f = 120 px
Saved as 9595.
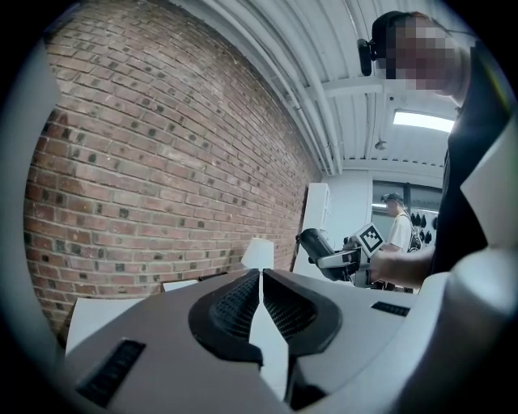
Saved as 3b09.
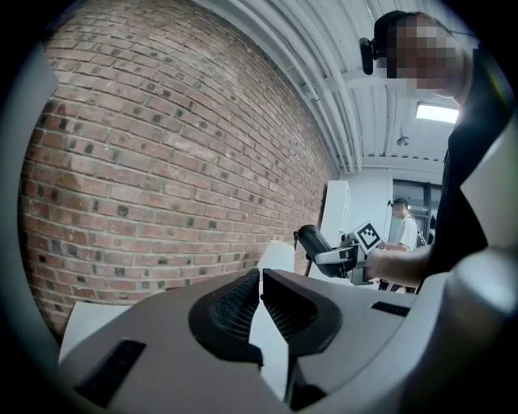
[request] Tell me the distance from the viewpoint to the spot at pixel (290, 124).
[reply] 0.91m
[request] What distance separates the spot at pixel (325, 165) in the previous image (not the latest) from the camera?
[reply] 2.27m
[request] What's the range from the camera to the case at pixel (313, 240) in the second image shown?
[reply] 0.30m
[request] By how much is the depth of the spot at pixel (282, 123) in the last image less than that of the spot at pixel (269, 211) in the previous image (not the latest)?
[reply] 0.29m
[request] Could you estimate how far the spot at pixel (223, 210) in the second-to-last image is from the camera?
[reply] 0.73m
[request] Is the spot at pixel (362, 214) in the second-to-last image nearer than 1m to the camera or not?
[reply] no
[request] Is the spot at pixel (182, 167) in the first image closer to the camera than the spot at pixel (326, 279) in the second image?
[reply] yes
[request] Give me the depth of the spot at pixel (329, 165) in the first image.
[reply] 2.17m
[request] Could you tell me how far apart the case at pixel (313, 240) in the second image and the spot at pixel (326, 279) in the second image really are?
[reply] 1.52m
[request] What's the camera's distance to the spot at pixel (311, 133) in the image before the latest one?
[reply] 1.51m
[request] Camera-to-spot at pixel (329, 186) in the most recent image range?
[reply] 1.55m
